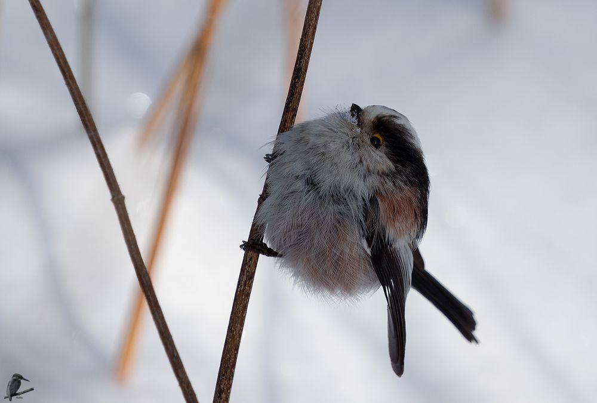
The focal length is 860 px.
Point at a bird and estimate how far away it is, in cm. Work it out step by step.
Position in the image: (355, 214)
Endpoints: (307, 120), (403, 371)
Apparent size = sqrt((403 - 307)^2 + (371 - 120)^2) = 269 px
Physical size: about 8.6 cm
Depth = focal length * physical size / apparent size = 860 * 8.6 / 269 = 27.5 cm
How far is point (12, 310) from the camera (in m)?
0.338
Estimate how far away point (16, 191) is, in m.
0.378
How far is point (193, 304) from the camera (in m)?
0.382
